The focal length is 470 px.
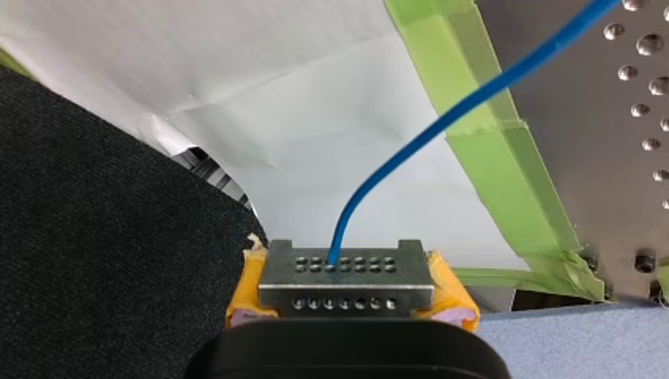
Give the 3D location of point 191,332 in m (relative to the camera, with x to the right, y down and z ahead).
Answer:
(-0.131, 0.117, 0.430)

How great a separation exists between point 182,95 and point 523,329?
0.32 metres

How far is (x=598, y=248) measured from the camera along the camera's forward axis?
0.28 metres

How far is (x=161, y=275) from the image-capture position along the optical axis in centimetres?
42.7

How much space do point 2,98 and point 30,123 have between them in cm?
3.4

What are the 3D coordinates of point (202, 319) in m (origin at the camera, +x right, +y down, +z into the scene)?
(-0.123, 0.107, 0.437)

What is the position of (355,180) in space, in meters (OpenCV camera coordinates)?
(0.014, -0.016, 0.339)

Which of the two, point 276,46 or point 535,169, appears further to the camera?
point 276,46

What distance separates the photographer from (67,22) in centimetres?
36.2

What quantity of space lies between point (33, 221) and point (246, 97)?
219 mm

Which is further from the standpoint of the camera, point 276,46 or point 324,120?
point 324,120

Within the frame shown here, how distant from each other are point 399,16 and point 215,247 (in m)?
0.31

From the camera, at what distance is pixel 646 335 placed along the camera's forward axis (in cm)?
30.8

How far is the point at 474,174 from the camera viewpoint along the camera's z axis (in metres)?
0.28

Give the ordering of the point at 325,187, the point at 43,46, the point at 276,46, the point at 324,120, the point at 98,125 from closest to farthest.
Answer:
the point at 276,46 → the point at 324,120 → the point at 325,187 → the point at 43,46 → the point at 98,125

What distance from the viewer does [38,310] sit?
0.38 m

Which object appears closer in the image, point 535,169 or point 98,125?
point 535,169

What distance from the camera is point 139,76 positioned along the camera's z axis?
1.275ft

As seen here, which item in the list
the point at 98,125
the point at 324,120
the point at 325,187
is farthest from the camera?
the point at 98,125

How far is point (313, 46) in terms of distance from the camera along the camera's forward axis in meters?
0.26

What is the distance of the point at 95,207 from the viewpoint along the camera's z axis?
421 millimetres

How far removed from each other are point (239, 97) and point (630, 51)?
0.795 ft

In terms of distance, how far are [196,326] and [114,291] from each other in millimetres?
77
